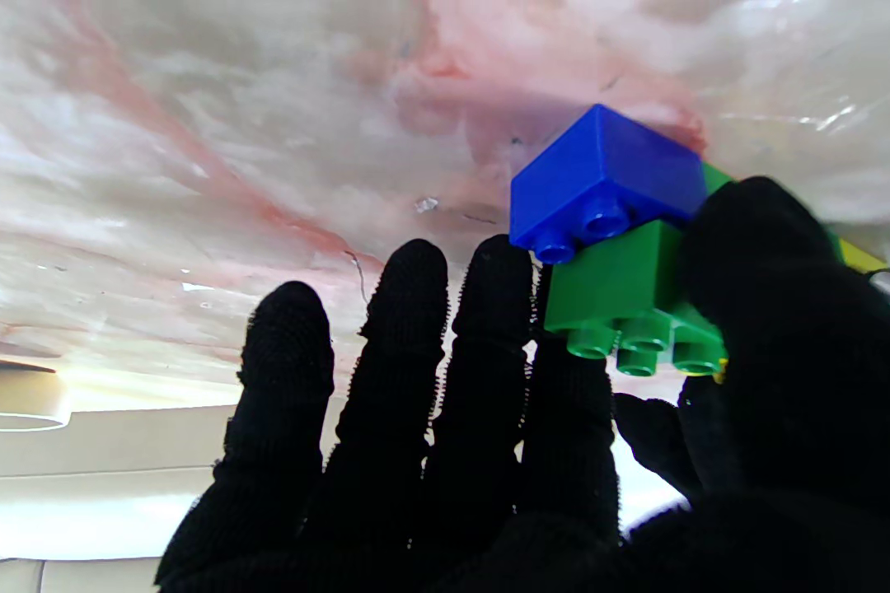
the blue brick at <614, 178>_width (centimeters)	2.5
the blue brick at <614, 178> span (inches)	1.6
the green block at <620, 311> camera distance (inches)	3.5
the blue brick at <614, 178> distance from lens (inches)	3.3
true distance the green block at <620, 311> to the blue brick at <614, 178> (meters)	0.026
